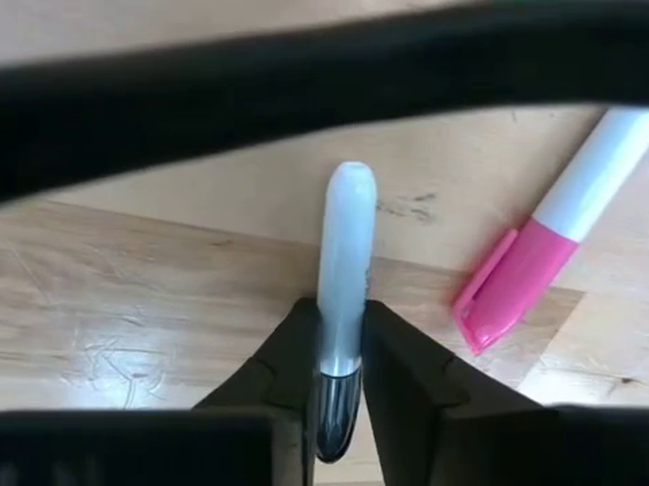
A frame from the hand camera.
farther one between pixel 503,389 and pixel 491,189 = pixel 491,189
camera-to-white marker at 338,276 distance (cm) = 9
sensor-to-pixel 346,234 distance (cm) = 9
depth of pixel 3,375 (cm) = 9
